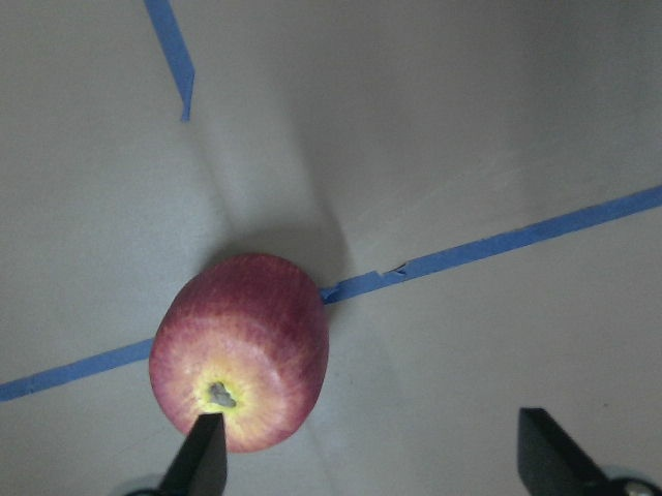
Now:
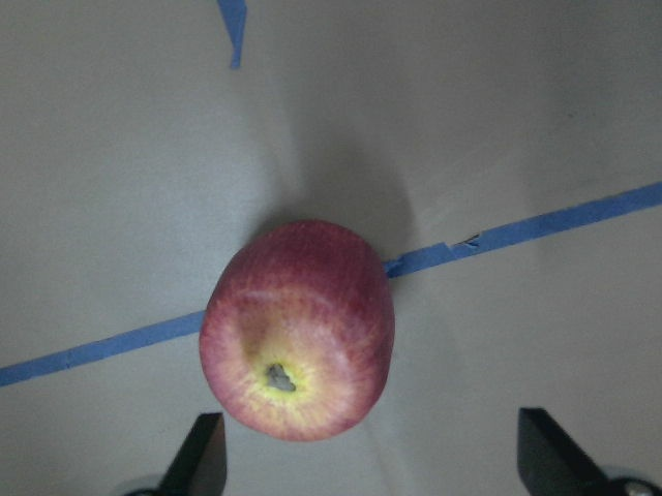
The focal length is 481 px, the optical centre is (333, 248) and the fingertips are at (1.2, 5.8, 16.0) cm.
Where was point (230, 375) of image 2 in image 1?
[176, 393]
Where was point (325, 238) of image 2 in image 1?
[264, 269]
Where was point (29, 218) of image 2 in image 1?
out of view
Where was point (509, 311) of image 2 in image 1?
[437, 331]
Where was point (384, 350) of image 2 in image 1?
[315, 368]
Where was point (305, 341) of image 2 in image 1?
[242, 361]
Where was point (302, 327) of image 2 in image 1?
[238, 348]
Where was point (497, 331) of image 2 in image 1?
[427, 349]
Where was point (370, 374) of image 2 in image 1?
[300, 389]
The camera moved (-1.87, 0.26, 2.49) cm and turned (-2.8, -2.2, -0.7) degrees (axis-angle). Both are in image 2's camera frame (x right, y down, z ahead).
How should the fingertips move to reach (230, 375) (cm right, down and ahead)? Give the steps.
Same point in image 1: (176, 393)
Lens distortion: small
Corrected for the turn = (176, 393) rotated by (2.8, 2.2, 0.7) degrees = (197, 364)
Parallax in x = 197 − 230 = -33 px
Pixels from centre = 197 − 333 = -136 px
Depth = (focal length × move right − pixels from centre × move ahead) / parallax = (481 × (-1.87) − (-136) × 2.49) / (-33) = (-899.47 − (-338.64)) / (-33) = -560.83 / (-33) = 17.0 cm
Right of the camera = (x − centre x) × depth / focal length = (230 − 333) × 17.0 / 481 = -3.6 cm
Down from the camera = (y − centre y) × depth / focal length = (375 − 248) × 17.0 / 481 = 4.5 cm
Offset = (right, down, depth) − fingertips = (-3.6, 4.5, 17.0) − (1.2, 5.8, 16.0) = (-4.8, -1.3, 1.0) cm
Is that point where the fingertips would close? maybe
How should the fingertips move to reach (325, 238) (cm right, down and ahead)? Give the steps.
Same point in image 1: (264, 269)
Lens distortion: small
Corrected for the turn = (264, 269) rotated by (2.8, 2.2, 0.7) degrees = (283, 245)
Parallax in x = 283 − 325 = -42 px
Pixels from centre = 283 − 333 = -50 px
Depth = (focal length × move right − pixels from centre × move ahead) / parallax = (481 × (-1.87) − (-50) × 2.49) / (-42) = (-899.47 − (-124.5)) / (-42) = -774.97 / (-42) = 18.5 cm
Right of the camera = (x − centre x) × depth / focal length = (325 − 333) × 18.5 / 481 = -0.3 cm
Down from the camera = (y − centre y) × depth / focal length = (238 − 248) × 18.5 / 481 = -0.4 cm
Offset = (right, down, depth) − fingertips = (-0.3, -0.4, 18.5) − (1.2, 5.8, 16.0) = (-1.5, -6.2, 2.5) cm
Is that point where the fingertips would close? no
